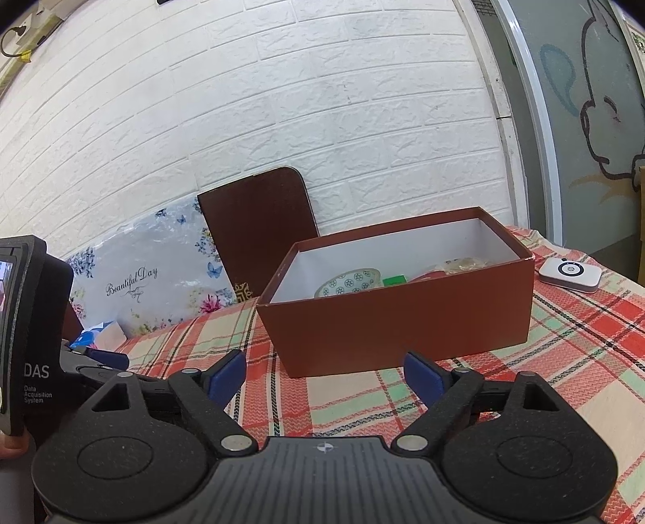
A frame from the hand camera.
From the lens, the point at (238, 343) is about 46 centimetres away.
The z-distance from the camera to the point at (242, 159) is 55 centimetres.
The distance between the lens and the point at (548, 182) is 58 centimetres.
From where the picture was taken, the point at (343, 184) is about 59 centimetres away.
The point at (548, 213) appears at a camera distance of 62 centimetres.
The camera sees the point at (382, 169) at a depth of 59 centimetres.
